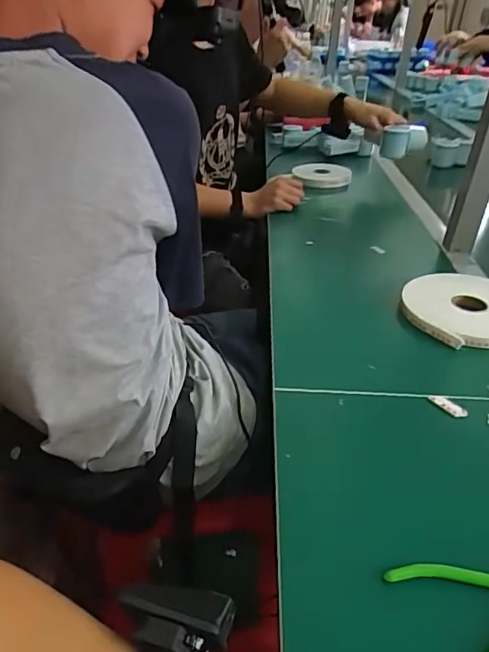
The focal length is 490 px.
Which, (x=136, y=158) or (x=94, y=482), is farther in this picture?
(x=94, y=482)

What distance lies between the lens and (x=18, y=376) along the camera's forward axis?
43.8 cm

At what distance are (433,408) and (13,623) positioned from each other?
0.447m

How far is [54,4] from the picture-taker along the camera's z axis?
1.573ft

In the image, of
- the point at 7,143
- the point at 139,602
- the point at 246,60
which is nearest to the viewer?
the point at 139,602

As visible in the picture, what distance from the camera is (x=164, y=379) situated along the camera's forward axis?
523mm

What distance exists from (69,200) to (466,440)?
0.448 m

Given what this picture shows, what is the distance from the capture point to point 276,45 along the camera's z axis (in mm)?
1677

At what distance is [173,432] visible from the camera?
53.8cm

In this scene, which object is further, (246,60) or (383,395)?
(246,60)

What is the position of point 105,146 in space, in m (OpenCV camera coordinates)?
(-0.118, -0.148, 0.413)

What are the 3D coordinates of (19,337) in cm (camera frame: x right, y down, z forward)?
(-20.2, 1.1, 42.4)

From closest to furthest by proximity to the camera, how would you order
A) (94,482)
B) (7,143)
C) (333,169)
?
1. (7,143)
2. (94,482)
3. (333,169)

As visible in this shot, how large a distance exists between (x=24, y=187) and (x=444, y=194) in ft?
4.271

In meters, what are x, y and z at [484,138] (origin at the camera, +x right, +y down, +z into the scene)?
(0.370, -0.289, 0.827)

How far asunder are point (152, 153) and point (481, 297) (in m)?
0.513

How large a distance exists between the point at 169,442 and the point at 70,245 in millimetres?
246

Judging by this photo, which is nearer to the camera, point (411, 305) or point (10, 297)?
point (10, 297)

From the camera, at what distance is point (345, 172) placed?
129.4 centimetres

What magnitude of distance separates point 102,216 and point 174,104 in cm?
12.3

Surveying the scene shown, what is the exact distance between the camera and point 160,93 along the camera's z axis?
43.7 cm

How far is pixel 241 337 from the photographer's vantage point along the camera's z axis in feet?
2.456

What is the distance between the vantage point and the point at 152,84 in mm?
429
